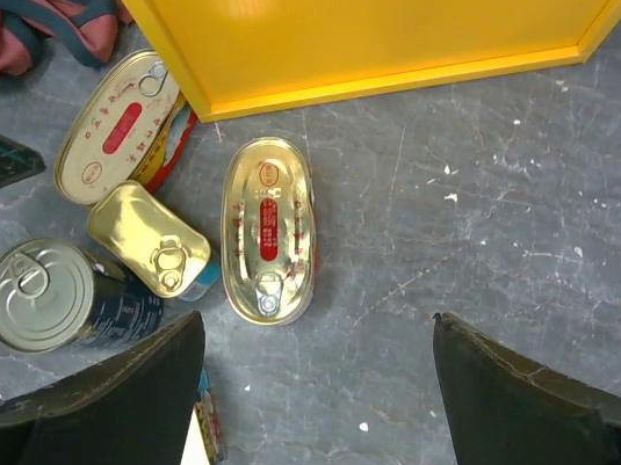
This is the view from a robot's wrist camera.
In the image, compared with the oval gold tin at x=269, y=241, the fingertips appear lower.
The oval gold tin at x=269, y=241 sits 0.207 m from the gripper's fingertips.
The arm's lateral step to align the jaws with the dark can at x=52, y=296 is 0.168 m left.
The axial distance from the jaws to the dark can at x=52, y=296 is 0.089 m.
